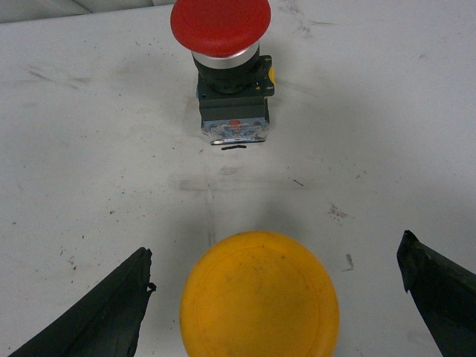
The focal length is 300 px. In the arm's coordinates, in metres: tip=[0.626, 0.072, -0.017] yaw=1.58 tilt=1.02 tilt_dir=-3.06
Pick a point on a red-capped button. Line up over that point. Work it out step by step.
Red-capped button: pixel (220, 23)
Going straight down, the gripper lands at: (261, 248)
Gap right in the image ~ -0.013 m
Gap up in the image ~ 0.075 m
Image right, in the arm's axes = (cos(yaw), sin(yaw)) = (cos(1.58), sin(1.58)) = (-0.009, 1.000)
Image up, in the arm's axes = (-sin(yaw), cos(yaw)) = (-1.000, -0.009)
Move = gap right * image right + gap up * image up = -0.013 * (-0.009, 1.000) + 0.075 * (-1.000, -0.009) = (-0.075, -0.014) m
New position = tip + move = (0.626, 0.072) + (-0.075, -0.014) = (0.551, 0.058) m
Distance to move = sqrt((-0.075)**2 + (-0.014)**2) = 0.076 m
Already lined up (within 0.02 m)? 0.076 >= 0.02, so no
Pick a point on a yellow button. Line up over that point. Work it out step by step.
Yellow button: pixel (259, 294)
Going straight down, the gripper lands at: (261, 248)
Gap right in the image ~ 0.000 m
Gap up in the image ~ -0.018 m
Image right, in the arm's axes = (cos(yaw), sin(yaw)) = (cos(1.58), sin(1.58)) = (-0.009, 1.000)
Image up, in the arm's axes = (-sin(yaw), cos(yaw)) = (-1.000, -0.009)
Move = gap right * image right + gap up * image up = 0.000 * (-0.009, 1.000) + (-0.018) * (-1.000, -0.009) = (0.018, 0.000) m
New position = tip + move = (0.626, 0.072) + (0.018, 0.000) = (0.644, 0.072) m
Distance to move = sqrt(0.018**2 + 0.000**2) = 0.018 m
Already lined up (within 0.02 m)? 0.018 < 0.02, so yes
